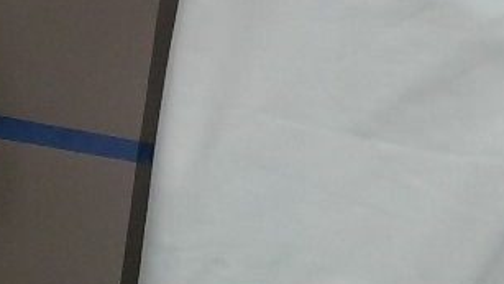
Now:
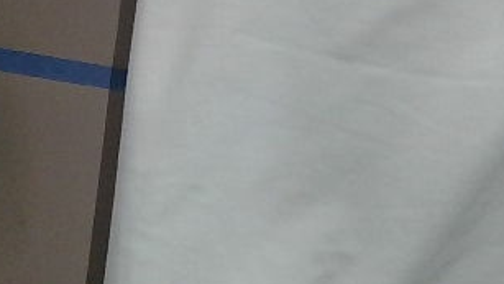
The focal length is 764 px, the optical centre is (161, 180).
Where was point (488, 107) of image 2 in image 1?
[499, 184]
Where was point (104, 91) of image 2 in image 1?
[131, 164]
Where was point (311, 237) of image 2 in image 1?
out of view
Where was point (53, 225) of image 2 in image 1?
out of view
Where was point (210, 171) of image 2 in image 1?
[233, 245]
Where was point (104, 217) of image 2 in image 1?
out of view
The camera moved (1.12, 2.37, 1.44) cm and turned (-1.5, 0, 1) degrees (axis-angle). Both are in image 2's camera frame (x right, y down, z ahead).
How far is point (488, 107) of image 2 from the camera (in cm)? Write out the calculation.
Same point in image 1: (499, 184)
Lens distortion: small
Corrected for the turn = (499, 184) rotated by (1.5, 0, -1) degrees = (499, 158)
Shift in y = 158 − 107 = 51 px
Pixels from centre = 158 − 180 = -22 px
Depth = (focal length × move down − pixels from centre × move ahead) ÷ shift = (764 × 2.37 − (-22) × 1.44) ÷ 51 = (1810.68 − (-31.68)) ÷ 51 = 1842.36 ÷ 51 = 36.1 cm
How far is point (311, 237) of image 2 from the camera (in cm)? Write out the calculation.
Same point in image 1: out of view, so can't triangulate
Estimated depth ≈ 33.2 cm
